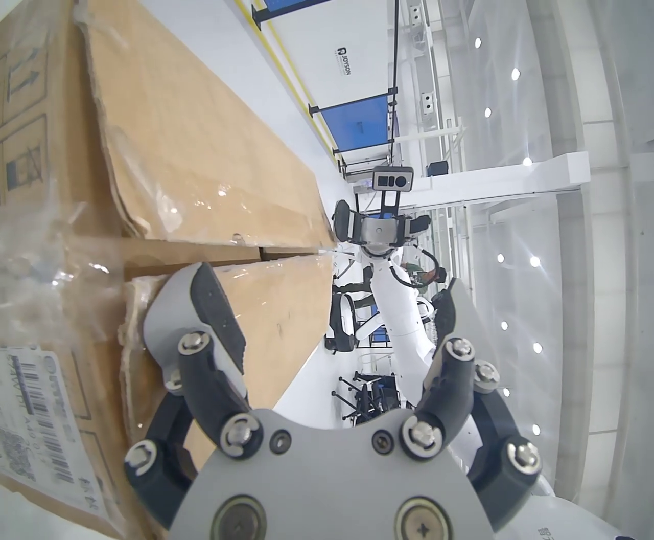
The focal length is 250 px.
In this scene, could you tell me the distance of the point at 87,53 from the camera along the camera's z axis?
78 millimetres

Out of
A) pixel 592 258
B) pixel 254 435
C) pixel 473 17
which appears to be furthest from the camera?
pixel 473 17

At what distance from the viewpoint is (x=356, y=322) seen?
10.458 ft

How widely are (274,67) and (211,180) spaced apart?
2861mm

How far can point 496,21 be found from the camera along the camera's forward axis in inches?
181.38

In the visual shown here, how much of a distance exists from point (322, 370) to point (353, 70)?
130.61 inches

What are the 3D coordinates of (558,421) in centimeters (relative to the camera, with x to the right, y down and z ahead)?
(470.6, 318.9, 470.9)

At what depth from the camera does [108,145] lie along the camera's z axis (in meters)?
0.080

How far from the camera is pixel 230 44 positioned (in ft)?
5.103

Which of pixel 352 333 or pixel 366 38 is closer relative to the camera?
pixel 366 38

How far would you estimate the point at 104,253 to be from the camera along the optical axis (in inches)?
3.33

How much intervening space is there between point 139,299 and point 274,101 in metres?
2.738

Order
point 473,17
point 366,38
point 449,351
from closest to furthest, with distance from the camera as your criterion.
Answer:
point 449,351 → point 366,38 → point 473,17

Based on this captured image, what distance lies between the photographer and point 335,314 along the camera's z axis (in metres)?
2.850

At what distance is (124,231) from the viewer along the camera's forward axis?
0.089 meters

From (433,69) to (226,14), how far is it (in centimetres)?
549.2

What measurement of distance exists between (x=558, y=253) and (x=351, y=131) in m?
4.662

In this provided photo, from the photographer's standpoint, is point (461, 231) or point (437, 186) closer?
point (437, 186)

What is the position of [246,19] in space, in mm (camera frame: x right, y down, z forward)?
(-676, -1920, 1738)

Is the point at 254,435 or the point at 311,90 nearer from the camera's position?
the point at 254,435

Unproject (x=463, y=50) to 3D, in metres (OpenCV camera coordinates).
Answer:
(2.963, -5.023, 5.223)

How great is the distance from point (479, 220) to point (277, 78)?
5.604m

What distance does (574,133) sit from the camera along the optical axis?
401.6 centimetres
